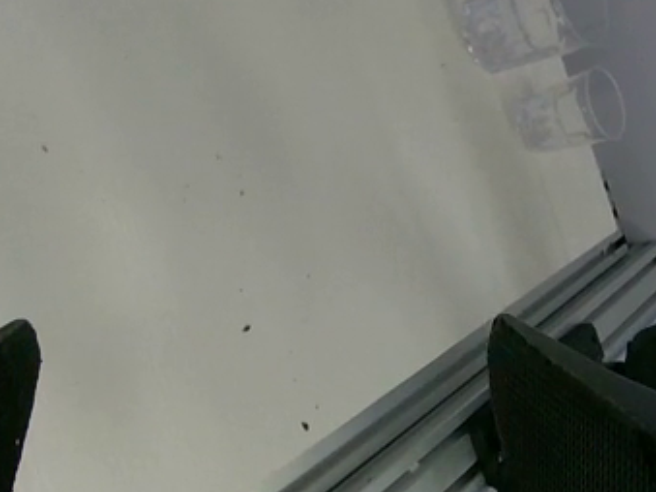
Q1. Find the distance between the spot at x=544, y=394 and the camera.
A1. Approximately 12.1 centimetres

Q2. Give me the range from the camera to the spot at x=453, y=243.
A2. Approximately 58.3 centimetres

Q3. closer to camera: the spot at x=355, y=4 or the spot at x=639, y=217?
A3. The spot at x=355, y=4

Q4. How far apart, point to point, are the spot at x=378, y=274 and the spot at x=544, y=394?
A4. Approximately 39.6 centimetres

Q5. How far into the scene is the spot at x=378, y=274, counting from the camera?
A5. Approximately 51.7 centimetres

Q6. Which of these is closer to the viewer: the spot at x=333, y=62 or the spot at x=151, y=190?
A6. The spot at x=151, y=190

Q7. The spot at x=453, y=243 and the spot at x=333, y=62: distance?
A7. Approximately 16.4 centimetres

